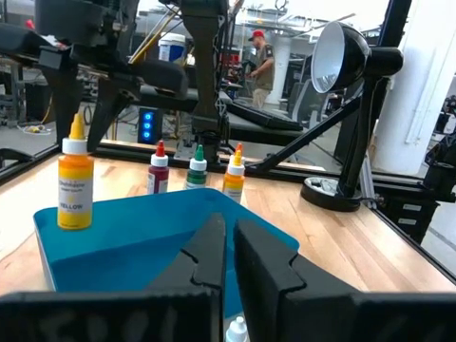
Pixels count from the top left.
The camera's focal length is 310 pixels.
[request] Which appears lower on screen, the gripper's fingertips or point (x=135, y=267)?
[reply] Point (x=135, y=267).
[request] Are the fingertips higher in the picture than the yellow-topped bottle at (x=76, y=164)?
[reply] No.
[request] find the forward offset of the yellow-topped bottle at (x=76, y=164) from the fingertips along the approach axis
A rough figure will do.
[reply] Approx. 20 cm.
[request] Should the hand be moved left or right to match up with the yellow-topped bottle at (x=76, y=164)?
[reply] Left.
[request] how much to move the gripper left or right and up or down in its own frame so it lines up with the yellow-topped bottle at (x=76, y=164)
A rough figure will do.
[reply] Left 14 cm, then down 4 cm.
